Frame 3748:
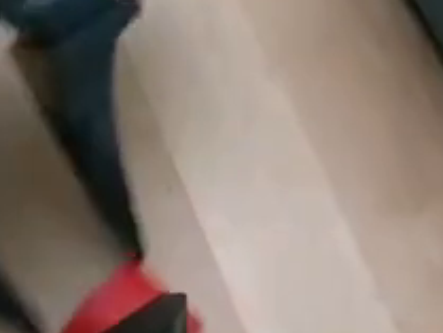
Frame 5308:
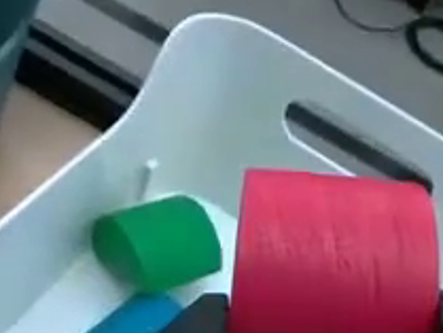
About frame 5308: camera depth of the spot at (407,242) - 3.9 inches.
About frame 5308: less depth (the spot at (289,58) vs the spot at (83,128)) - The spot at (289,58).
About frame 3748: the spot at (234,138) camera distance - 9.3 inches.
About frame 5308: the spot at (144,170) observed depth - 9.9 inches.
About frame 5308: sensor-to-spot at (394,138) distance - 9.1 inches.
